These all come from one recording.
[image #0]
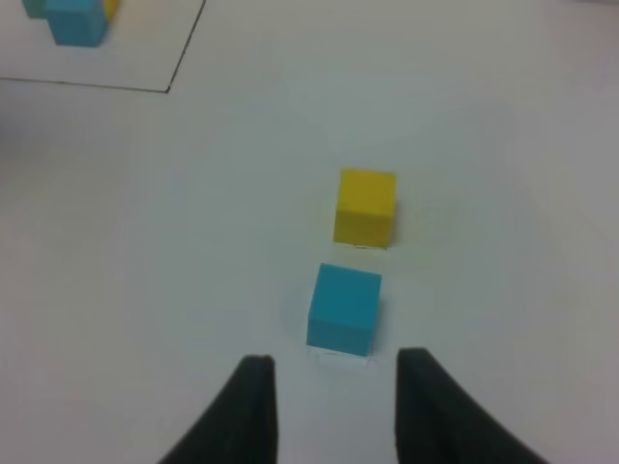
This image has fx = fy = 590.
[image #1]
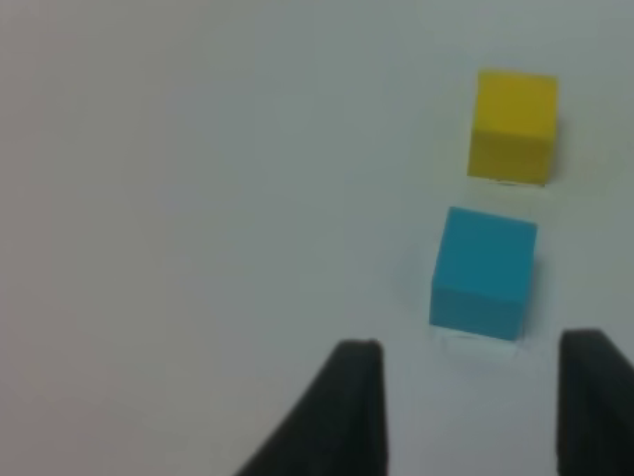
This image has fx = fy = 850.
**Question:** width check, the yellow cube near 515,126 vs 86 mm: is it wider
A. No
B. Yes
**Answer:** A

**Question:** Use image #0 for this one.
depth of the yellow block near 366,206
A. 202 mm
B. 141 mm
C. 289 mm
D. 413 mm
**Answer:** D

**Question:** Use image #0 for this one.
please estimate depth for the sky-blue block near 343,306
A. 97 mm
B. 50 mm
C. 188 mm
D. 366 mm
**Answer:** D

